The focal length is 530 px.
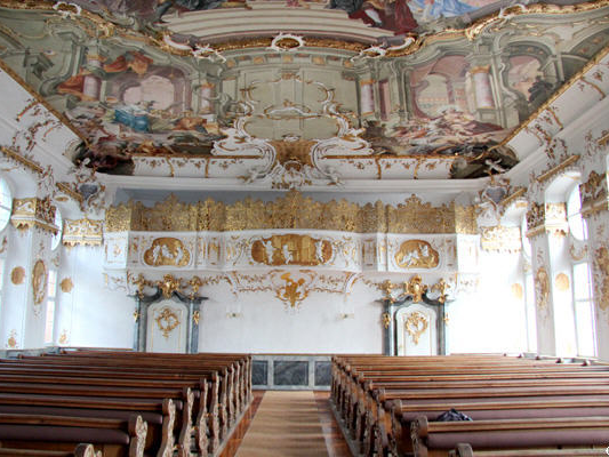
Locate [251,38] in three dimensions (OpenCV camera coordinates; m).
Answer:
(-1.06, -3.82, 10.68)

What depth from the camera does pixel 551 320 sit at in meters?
13.5

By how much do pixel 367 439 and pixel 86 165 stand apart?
502 inches

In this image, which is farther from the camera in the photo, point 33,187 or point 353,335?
point 353,335

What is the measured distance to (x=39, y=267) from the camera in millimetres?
13999

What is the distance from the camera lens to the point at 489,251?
682 inches

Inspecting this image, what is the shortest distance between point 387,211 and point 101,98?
874 cm

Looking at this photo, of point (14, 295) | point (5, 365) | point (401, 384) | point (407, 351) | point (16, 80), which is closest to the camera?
point (401, 384)

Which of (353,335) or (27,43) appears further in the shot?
(353,335)

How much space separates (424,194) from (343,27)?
348 inches

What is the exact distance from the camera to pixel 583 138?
1183 centimetres

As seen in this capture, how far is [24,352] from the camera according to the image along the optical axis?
1314cm

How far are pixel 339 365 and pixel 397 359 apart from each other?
5.06 ft

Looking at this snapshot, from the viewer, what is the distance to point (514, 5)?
9.29 m

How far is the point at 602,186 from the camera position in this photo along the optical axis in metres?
10.8

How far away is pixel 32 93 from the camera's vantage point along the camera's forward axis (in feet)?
38.5

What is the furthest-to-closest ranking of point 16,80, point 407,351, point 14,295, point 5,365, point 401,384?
point 407,351
point 14,295
point 16,80
point 5,365
point 401,384

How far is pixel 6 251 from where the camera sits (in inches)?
515

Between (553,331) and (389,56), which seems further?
(553,331)

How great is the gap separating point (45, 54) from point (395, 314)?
12075 millimetres

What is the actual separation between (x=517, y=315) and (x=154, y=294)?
11.6 meters

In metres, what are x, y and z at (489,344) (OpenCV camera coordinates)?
(5.90, 3.70, 17.11)

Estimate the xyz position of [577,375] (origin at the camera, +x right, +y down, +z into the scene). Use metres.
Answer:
(4.24, 2.28, 8.34)
